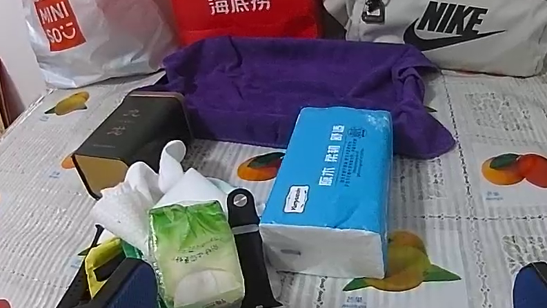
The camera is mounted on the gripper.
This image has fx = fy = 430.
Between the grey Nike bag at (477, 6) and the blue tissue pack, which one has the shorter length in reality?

the blue tissue pack

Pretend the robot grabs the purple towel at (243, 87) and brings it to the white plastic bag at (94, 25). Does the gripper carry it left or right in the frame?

left

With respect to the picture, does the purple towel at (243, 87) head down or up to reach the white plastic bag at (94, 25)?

up

